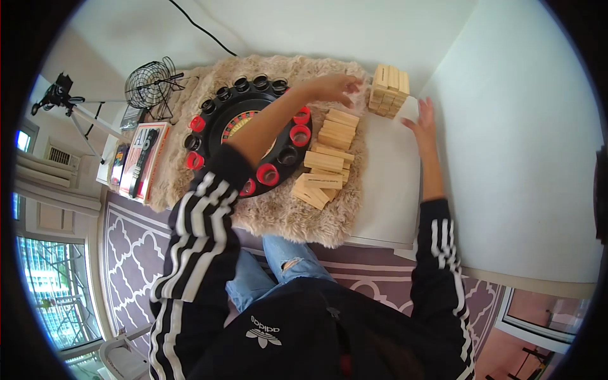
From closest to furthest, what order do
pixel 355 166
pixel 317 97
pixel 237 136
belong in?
1. pixel 237 136
2. pixel 317 97
3. pixel 355 166

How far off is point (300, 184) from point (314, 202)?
4.2cm

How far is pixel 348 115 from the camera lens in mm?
402

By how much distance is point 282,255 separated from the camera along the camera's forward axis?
599mm

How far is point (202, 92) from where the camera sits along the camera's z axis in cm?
41.8

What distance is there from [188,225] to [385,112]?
1.485 feet

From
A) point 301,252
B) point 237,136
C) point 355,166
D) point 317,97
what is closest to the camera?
point 237,136

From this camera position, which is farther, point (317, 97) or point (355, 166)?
point (355, 166)

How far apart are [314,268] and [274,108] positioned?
471 millimetres

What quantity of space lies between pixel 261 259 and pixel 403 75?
0.756 meters

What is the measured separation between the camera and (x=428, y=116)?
371 mm

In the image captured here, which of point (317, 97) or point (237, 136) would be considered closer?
point (237, 136)

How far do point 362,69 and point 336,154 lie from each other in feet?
0.933

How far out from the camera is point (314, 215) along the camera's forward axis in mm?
375

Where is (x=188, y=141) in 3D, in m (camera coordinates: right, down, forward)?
(-0.286, -0.121, 0.368)

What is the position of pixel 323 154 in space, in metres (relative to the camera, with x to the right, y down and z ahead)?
(0.020, -0.070, 0.340)

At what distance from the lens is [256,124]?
0.794ft

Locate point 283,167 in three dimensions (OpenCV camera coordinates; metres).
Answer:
(-0.054, -0.050, 0.359)

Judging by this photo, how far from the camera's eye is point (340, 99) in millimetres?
317

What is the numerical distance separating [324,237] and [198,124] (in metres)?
0.373

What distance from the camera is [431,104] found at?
366mm

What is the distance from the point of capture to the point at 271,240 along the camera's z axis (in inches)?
25.91
